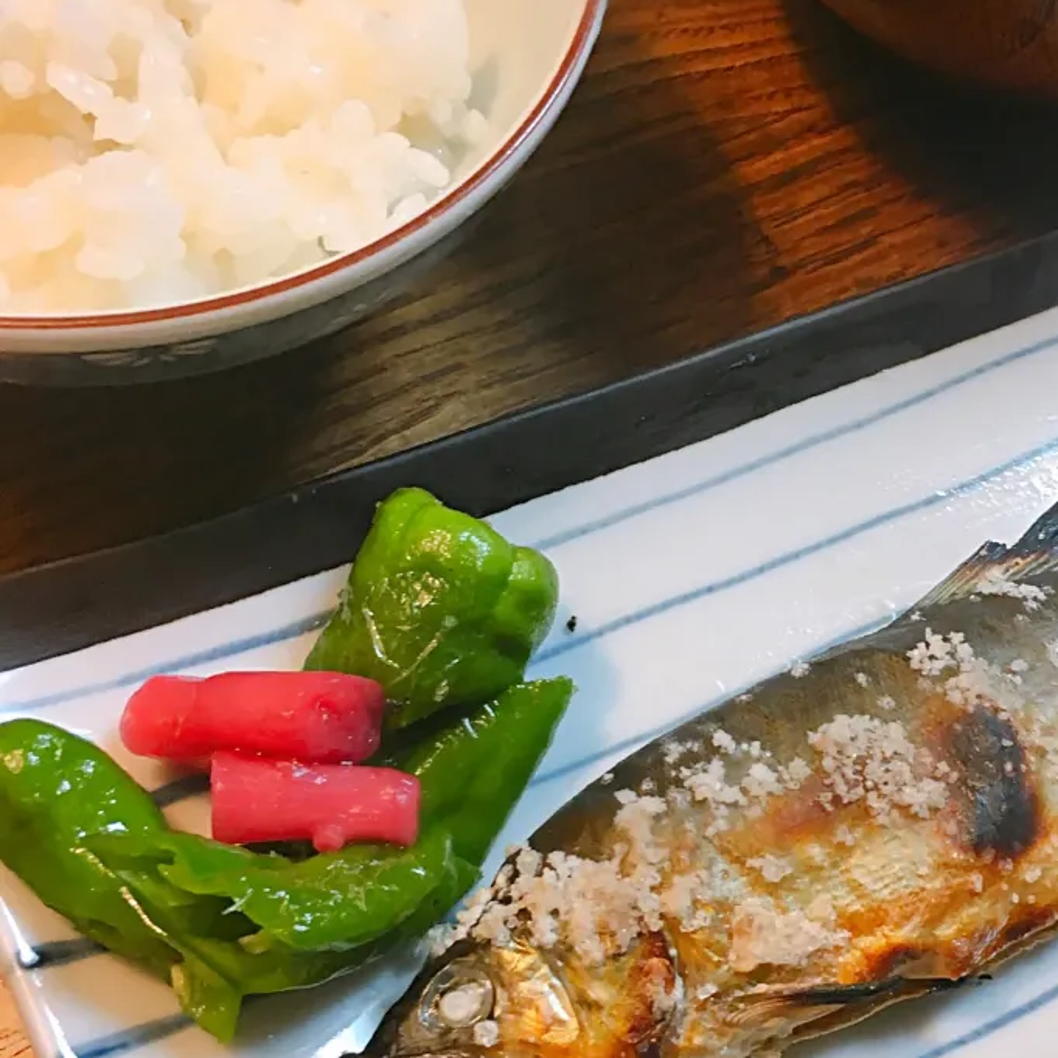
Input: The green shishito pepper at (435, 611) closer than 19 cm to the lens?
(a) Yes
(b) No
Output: (b)
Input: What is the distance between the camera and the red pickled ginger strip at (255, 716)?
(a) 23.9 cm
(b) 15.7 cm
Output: (a)
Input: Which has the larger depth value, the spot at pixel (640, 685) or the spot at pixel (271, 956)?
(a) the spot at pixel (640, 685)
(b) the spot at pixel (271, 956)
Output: (a)
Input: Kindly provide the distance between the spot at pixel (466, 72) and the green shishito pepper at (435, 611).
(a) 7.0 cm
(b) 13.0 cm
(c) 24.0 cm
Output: (a)
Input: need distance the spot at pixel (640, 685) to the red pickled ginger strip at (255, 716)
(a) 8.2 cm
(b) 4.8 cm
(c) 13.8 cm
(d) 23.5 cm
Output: (b)
